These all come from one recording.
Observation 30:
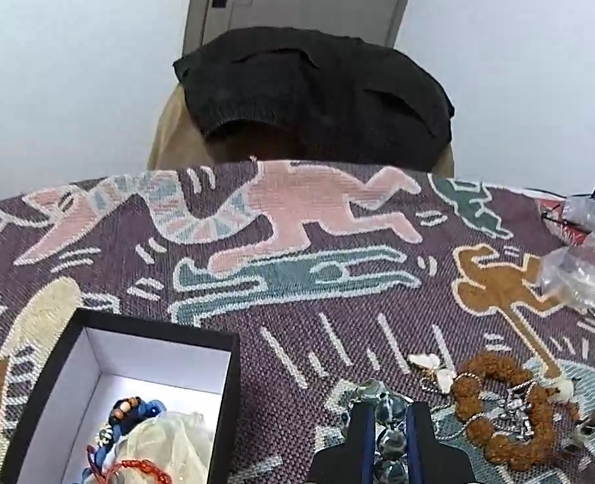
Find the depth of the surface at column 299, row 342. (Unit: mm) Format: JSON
{"estimate_mm": 287}
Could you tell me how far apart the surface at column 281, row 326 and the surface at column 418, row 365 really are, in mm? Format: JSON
{"estimate_mm": 105}
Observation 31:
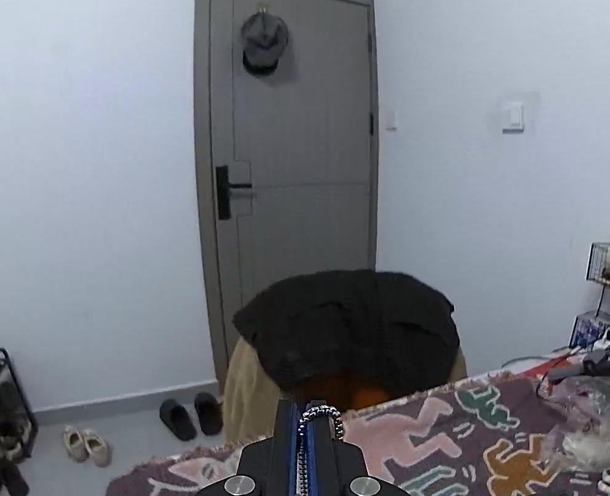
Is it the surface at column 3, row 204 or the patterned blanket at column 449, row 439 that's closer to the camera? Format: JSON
{"estimate": "patterned blanket at column 449, row 439"}
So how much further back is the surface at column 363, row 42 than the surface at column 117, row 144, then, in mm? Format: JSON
{"estimate_mm": 312}
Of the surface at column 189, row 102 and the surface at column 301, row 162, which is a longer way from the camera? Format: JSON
{"estimate": "surface at column 301, row 162"}
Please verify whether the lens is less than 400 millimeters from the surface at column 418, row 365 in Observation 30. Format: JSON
{"estimate": true}
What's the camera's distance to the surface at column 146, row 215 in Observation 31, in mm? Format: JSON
{"estimate_mm": 1494}
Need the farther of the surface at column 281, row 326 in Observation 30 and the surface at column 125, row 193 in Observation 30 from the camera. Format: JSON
{"estimate": "surface at column 125, row 193 in Observation 30"}
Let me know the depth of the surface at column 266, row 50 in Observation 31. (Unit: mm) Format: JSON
{"estimate_mm": 1427}
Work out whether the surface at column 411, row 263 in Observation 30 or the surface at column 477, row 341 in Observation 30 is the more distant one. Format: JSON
{"estimate": "surface at column 411, row 263 in Observation 30"}
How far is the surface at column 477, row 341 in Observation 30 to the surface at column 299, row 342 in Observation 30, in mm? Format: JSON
{"estimate_mm": 151}
